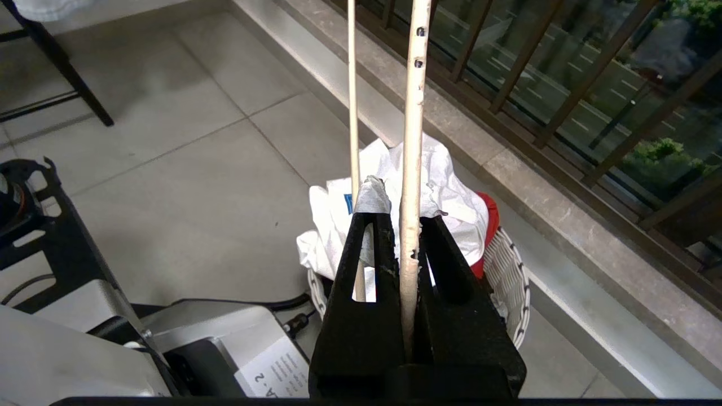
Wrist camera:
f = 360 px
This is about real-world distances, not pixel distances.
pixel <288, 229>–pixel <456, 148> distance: 479 mm
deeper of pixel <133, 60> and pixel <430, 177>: Pixel <133, 60>
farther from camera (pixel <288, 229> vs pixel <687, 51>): Pixel <288, 229>
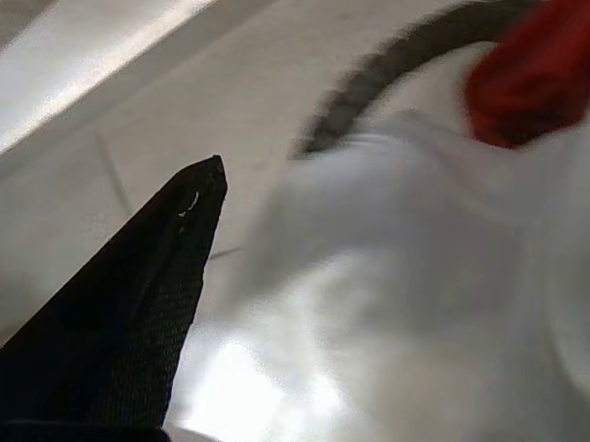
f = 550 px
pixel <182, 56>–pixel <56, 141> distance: 275 mm
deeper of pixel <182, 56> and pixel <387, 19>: Pixel <182, 56>
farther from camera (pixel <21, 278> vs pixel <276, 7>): Pixel <21, 278>
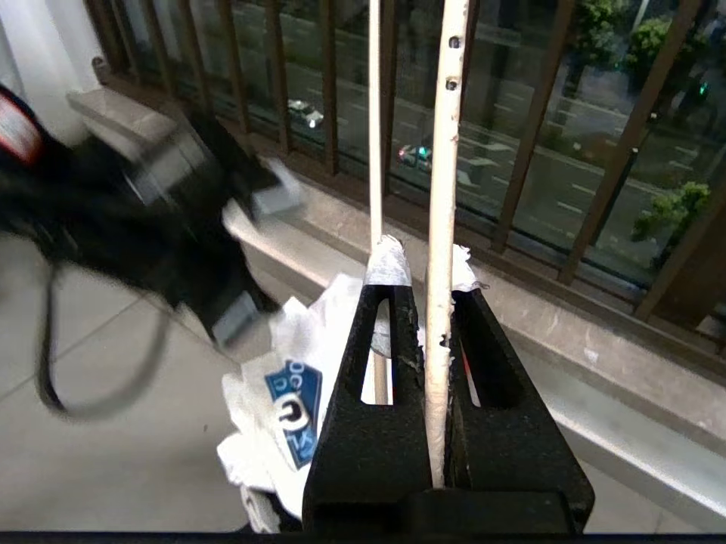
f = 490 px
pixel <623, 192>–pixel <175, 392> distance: 925 mm
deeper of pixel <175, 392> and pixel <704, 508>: Pixel <175, 392>
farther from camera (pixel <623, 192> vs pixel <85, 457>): Pixel <85, 457>
